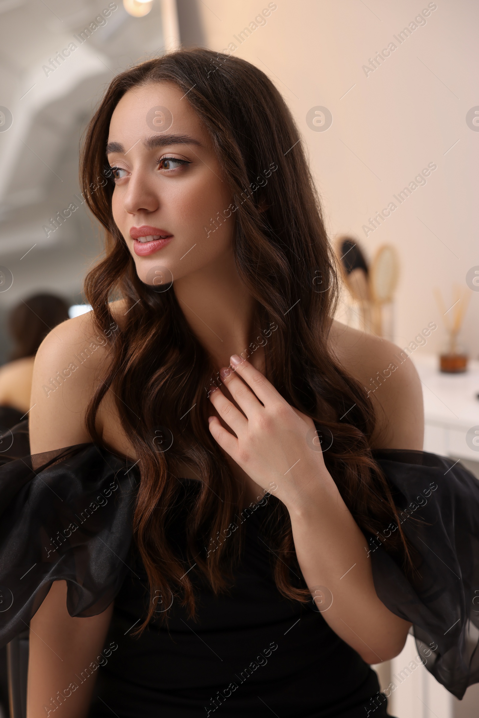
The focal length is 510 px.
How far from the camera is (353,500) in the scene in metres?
0.76

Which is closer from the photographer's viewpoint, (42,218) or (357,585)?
(357,585)

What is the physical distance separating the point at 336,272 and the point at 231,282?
182 mm

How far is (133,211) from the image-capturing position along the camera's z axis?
2.12 feet

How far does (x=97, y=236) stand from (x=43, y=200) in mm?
1070

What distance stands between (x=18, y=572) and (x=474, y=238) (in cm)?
149

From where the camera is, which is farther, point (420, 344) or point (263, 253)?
point (420, 344)

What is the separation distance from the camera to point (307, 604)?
770 millimetres

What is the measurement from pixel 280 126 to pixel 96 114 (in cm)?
26

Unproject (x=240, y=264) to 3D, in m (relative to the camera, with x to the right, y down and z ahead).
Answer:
(0.00, -0.14, 0.73)

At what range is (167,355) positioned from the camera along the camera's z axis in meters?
0.79

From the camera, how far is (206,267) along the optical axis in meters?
0.76

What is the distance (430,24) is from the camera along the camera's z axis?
1.46m

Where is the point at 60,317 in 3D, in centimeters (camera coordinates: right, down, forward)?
(-58, -13, 165)

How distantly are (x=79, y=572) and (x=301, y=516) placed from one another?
0.29 m

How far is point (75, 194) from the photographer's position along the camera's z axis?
185 cm

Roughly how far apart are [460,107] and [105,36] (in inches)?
46.2

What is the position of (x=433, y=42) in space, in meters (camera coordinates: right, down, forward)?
(0.56, -0.91, 1.47)

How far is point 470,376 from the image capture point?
5.24 feet

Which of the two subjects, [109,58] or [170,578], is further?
[109,58]

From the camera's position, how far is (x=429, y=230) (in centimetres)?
163
